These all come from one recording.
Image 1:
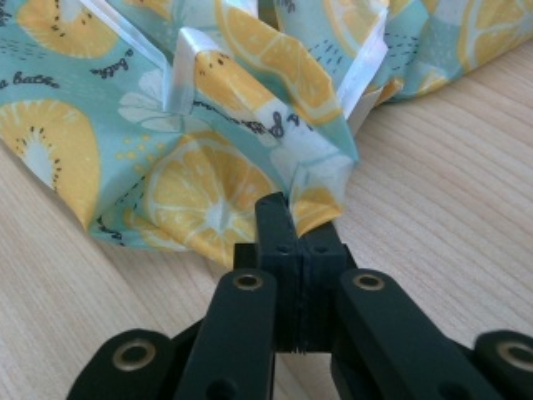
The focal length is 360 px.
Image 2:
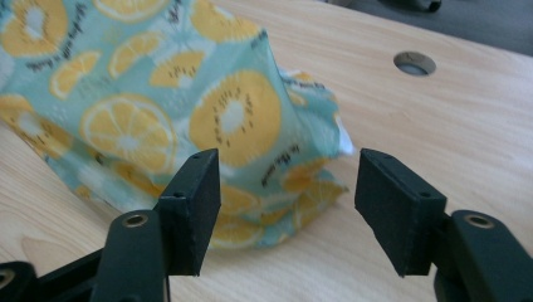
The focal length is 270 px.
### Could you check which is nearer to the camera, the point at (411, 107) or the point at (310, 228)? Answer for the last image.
Should be the point at (310, 228).

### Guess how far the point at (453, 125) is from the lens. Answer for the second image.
Somewhere near 10.7 in.

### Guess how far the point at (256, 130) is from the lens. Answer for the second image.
About 6.2 in from the camera.

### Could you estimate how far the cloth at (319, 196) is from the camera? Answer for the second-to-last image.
It's 3.8 in away.

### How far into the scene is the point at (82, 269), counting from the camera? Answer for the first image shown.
Somewhere near 5.0 in.

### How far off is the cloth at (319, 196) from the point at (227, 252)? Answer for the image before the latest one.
About 1.1 in.

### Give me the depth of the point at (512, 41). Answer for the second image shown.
Somewhere near 51.2 in.

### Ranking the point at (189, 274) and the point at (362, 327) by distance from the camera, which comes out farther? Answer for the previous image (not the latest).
The point at (189, 274).

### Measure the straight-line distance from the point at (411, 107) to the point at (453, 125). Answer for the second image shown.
They're about 1.7 in apart.

